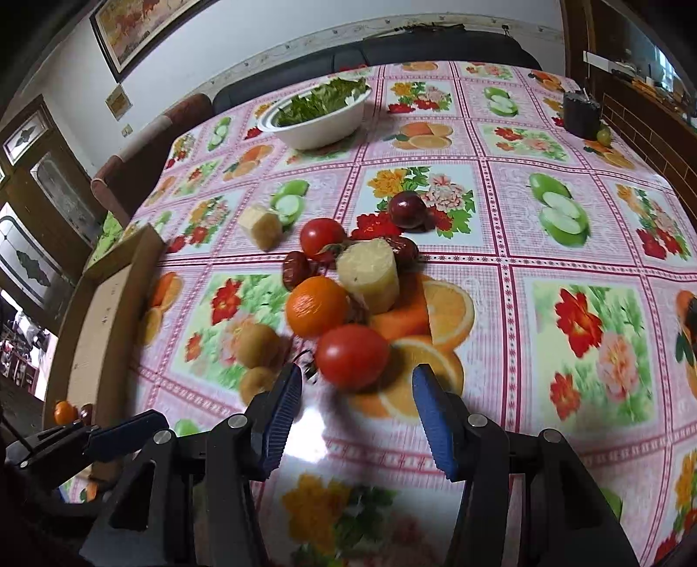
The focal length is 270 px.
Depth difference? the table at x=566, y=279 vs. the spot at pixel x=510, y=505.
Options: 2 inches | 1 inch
2 inches

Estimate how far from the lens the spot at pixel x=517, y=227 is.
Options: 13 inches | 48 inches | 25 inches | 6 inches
6 inches

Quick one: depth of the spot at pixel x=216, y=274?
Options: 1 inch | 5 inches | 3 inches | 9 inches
9 inches

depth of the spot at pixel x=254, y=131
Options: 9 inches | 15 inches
15 inches

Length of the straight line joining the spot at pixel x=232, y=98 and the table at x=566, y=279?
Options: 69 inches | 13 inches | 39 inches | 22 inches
69 inches

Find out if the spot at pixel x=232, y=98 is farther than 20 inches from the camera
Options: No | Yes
Yes

